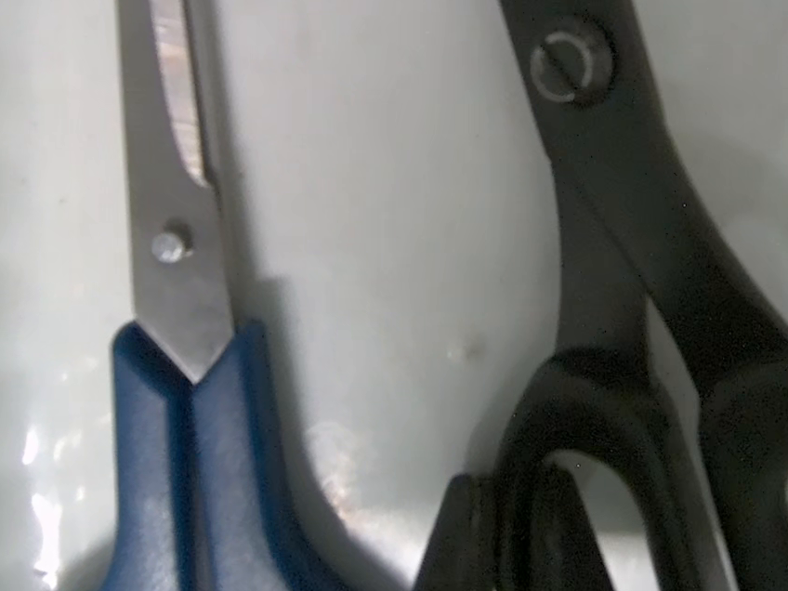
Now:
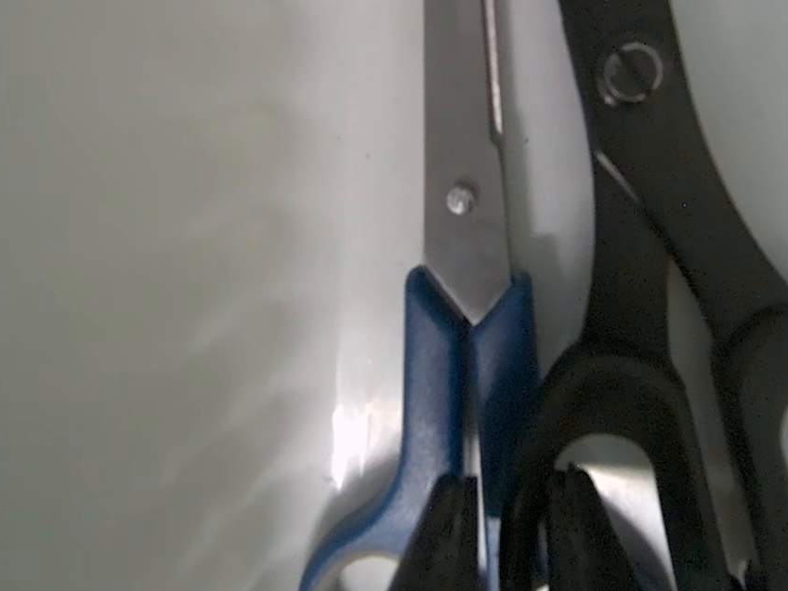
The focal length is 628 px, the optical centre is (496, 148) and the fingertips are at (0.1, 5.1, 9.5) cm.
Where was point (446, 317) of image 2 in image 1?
[161, 377]
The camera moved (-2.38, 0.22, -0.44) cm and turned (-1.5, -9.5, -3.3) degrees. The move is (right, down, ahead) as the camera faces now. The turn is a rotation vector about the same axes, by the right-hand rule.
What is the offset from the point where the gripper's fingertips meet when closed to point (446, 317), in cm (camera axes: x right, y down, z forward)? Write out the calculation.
Match in image 1: (161, 377)
Lens distortion: small
Without the rotation = (161, 377) rotated by (1.5, 9.5, 3.3) degrees = (276, 328)
Shift in x = 276 - 446 = -170 px
Pixels from centre = 276 - 496 = -220 px
Depth = (focal length * move right - pixels from centre * move ahead) / shift = (628 * (-2.38) - (-220) * (-0.44)) / (-170) = (-1494.64 - 96.8) / (-170) = -1591.44 / (-170) = 9.4 cm
Right of the camera ≈ -0.8 cm
Down from the camera ≈ 2.3 cm
From the fingertips = (right, down, depth) - fingertips = (-0.8, 2.3, 9.4) - (0.1, 5.1, 9.5) = (-0.9, -2.8, -0.1) cm
Between the fingers? no
